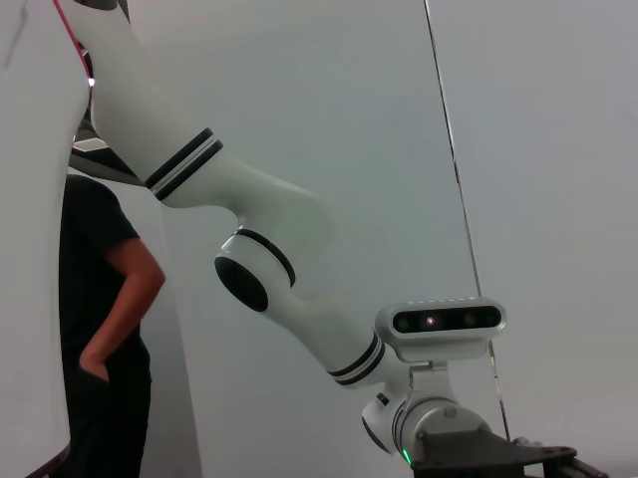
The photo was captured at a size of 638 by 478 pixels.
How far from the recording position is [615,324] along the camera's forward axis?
0.75 m

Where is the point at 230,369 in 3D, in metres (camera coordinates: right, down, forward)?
(-0.127, 0.173, 0.807)

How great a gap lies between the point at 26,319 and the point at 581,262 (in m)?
0.66

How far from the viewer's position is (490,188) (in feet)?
2.56

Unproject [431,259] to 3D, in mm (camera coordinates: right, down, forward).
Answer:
(137, 25, 782)

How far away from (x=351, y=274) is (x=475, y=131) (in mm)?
245

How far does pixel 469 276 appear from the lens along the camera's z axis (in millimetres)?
775

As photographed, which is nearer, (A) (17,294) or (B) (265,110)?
(A) (17,294)

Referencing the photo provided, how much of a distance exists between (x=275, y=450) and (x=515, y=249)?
0.41 m

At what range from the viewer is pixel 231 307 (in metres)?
0.81

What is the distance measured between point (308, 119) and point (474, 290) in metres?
0.31

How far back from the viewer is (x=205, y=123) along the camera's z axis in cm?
81.8

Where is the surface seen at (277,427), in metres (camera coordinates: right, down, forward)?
(-0.063, 0.246, 0.795)

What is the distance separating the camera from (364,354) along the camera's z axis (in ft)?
1.88

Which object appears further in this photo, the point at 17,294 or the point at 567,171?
the point at 567,171

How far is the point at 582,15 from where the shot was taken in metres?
0.78

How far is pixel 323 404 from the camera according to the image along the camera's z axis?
79.0cm

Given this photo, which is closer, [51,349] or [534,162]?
[51,349]

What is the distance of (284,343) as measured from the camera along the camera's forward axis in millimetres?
801

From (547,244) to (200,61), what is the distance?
20.32 inches

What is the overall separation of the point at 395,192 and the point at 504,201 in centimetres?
14.0
